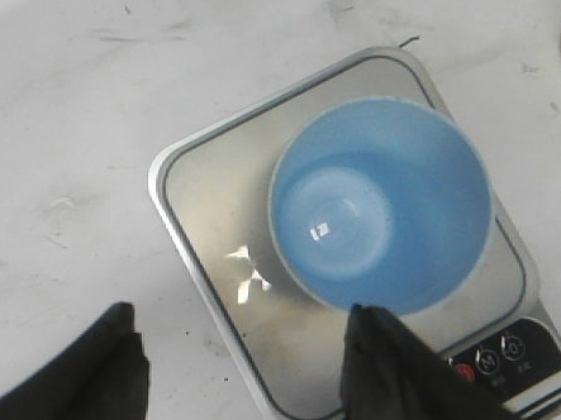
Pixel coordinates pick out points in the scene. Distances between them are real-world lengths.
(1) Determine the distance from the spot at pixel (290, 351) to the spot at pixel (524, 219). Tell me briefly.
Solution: Approximately 149 millimeters.
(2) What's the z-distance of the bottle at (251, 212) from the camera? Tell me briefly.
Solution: I can't find the bottle in this picture.
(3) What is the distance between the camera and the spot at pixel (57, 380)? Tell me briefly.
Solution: I'd estimate 87 millimeters.
